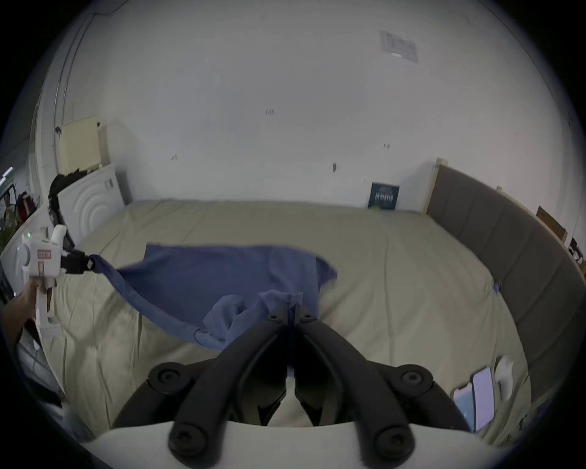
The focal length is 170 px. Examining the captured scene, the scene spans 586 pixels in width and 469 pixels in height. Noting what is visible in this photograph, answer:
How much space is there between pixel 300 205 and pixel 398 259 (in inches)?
19.75

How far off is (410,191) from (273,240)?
0.85 m

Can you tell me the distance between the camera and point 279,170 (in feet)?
2.87

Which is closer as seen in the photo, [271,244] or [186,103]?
[271,244]

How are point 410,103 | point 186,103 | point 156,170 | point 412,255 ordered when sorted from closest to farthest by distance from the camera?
1. point 412,255
2. point 410,103
3. point 186,103
4. point 156,170

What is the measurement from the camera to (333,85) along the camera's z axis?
2.029ft

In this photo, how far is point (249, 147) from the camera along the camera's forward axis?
0.82 m

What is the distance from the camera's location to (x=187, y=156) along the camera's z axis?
85.3cm

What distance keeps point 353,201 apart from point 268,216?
50.0 cm

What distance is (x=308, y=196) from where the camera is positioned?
936 millimetres

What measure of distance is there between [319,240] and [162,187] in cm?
114.4

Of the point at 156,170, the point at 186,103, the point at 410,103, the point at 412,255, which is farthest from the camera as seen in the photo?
the point at 156,170

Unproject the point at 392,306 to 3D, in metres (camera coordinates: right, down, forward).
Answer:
(0.231, 0.166, 0.340)

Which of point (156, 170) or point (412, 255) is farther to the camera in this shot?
point (156, 170)

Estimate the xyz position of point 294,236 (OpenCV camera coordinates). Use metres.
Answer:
(0.003, 0.005, 0.593)

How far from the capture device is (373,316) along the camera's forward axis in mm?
322

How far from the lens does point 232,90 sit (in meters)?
0.66

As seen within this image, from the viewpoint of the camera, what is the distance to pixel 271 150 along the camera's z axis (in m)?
0.82

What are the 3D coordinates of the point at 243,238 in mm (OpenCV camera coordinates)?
(-168, 14, 571)

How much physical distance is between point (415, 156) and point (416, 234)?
0.49 metres

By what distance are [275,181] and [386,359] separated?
890 millimetres

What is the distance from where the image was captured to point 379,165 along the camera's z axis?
0.80m
